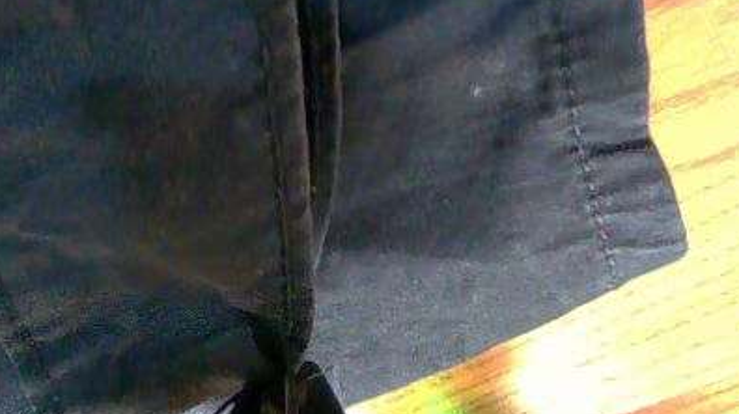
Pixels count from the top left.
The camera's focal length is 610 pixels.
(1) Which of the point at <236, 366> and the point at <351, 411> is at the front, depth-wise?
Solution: The point at <236, 366>.
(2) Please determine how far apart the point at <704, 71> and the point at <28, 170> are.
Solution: 114 millimeters.
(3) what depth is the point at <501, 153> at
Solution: 108 millimeters.
